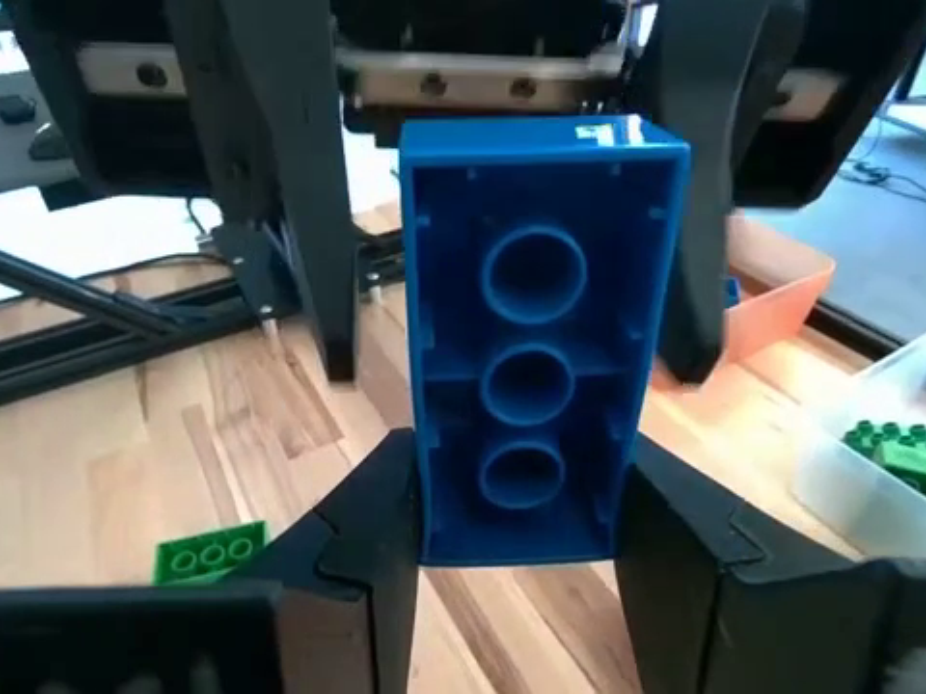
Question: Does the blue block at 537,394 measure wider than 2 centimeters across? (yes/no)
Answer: Yes

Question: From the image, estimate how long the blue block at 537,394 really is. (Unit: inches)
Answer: 2.6 inches or so.

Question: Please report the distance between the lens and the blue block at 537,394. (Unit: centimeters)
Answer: The depth is 8.9 centimeters.

